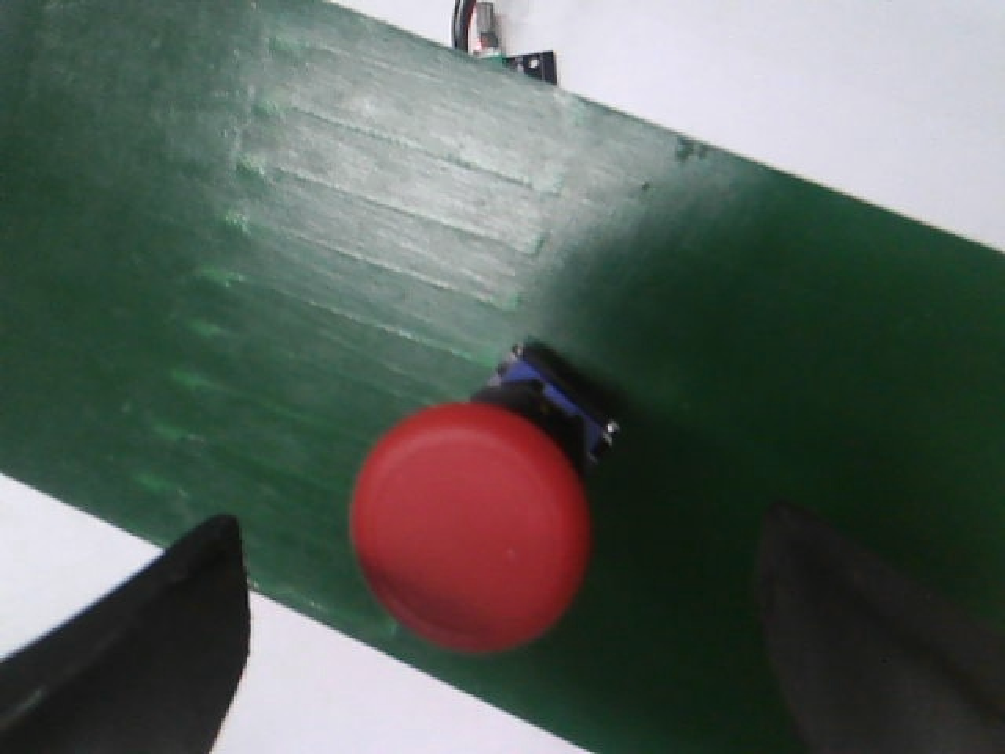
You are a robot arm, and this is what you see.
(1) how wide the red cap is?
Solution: 3.6 cm.
